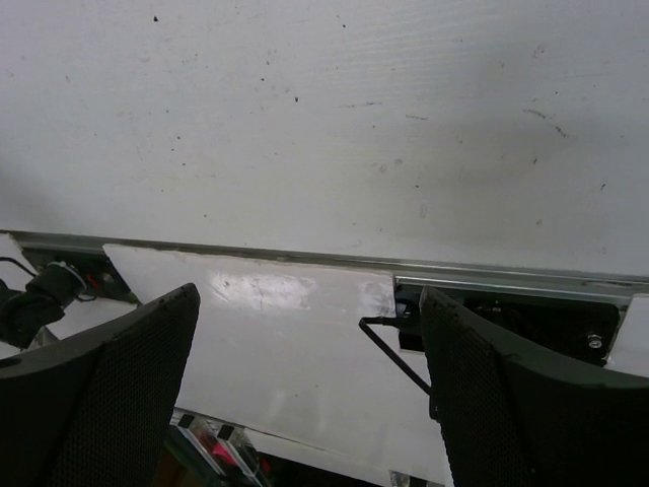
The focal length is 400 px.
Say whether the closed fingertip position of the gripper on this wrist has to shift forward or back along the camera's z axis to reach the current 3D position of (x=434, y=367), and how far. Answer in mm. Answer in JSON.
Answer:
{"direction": "back", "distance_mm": 22}

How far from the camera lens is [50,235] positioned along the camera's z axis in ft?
1.928

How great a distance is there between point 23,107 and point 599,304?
2.012 ft

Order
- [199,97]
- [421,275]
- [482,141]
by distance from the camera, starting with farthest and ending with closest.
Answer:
[421,275] > [199,97] > [482,141]

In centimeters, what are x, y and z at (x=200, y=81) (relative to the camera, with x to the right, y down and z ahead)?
(-10.6, -14.4, 33.7)

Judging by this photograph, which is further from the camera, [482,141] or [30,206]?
[30,206]

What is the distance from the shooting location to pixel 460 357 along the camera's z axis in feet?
0.338

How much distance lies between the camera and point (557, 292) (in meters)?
0.355

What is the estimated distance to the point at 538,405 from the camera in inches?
2.59

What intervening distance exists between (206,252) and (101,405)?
16.48 inches

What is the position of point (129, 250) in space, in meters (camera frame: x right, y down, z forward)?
(-0.265, 0.001, 0.535)

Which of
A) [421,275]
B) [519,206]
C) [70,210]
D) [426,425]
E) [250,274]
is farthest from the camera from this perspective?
[426,425]

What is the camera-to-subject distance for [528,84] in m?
0.259

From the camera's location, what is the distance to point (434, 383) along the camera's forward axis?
12.6cm

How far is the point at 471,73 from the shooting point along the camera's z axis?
26.6cm

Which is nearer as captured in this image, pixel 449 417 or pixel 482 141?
pixel 449 417

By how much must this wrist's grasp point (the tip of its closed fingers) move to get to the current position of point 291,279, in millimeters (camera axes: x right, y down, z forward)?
(-32, 18, 314)

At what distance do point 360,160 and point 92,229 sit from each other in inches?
16.05

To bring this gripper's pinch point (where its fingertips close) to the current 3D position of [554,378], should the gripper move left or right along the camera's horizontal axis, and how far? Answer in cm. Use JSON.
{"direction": "right", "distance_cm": 4.4}

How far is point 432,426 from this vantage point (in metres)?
0.580

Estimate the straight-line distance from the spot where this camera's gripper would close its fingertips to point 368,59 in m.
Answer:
0.205

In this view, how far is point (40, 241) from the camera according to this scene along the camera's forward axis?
0.614 meters

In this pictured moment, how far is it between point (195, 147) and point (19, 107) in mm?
221

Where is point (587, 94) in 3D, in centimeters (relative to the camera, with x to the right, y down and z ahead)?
(16.9, -9.9, 25.2)

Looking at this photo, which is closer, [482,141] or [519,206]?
[482,141]

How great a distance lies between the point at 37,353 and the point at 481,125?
0.953 ft

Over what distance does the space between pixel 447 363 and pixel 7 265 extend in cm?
83.1
